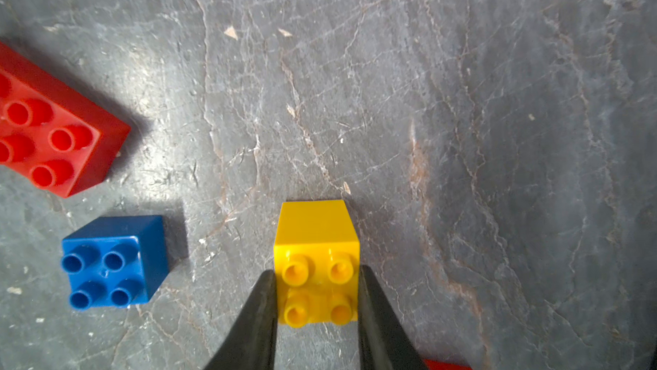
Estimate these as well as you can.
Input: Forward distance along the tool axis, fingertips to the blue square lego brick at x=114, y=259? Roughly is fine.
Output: 11mm
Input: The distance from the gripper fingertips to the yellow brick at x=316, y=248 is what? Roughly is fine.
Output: 19mm
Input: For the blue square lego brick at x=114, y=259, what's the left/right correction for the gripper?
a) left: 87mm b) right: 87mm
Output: a
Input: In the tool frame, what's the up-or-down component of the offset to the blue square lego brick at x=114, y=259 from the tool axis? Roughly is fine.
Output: up: 2mm
